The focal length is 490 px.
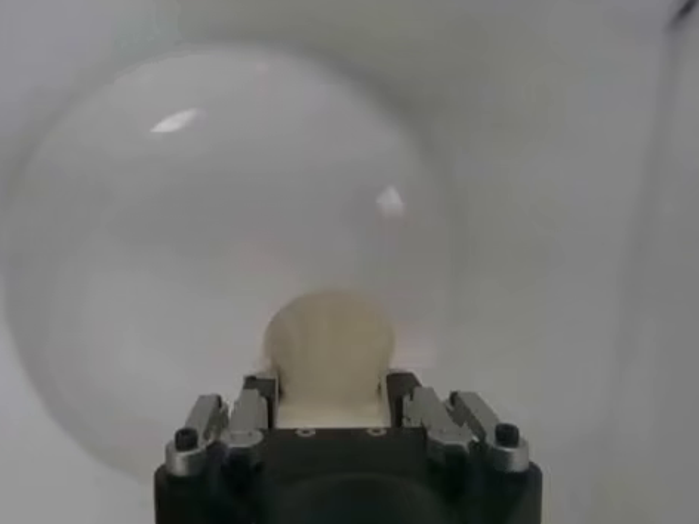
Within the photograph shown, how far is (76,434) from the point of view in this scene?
337 millimetres

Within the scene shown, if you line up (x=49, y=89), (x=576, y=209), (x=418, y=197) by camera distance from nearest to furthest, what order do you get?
(x=49, y=89) < (x=418, y=197) < (x=576, y=209)

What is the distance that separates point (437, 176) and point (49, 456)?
367mm

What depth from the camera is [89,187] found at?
1.076ft

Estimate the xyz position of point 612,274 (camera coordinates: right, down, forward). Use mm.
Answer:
(245, 12, 479)

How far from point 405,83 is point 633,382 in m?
0.349

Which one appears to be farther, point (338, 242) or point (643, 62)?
point (643, 62)

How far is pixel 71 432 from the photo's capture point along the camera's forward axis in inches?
13.22

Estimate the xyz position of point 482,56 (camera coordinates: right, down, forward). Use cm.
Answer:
(11.0, -17.1, 42.0)

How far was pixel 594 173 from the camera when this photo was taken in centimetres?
46.3

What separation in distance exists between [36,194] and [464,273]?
13.10 inches

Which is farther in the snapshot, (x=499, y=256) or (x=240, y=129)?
(x=499, y=256)

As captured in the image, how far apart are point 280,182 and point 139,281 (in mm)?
127

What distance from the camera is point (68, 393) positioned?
1.095ft

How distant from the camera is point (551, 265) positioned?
457 mm

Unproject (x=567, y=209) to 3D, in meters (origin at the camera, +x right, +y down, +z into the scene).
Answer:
(0.195, -0.047, 0.458)

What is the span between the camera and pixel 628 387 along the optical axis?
0.482m

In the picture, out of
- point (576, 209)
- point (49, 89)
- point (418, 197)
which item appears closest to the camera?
point (49, 89)

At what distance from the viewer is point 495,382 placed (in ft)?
1.453

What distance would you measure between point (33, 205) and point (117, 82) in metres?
0.103

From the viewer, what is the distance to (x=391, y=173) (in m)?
0.391

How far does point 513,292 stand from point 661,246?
150 mm

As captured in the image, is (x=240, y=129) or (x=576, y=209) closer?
(x=240, y=129)
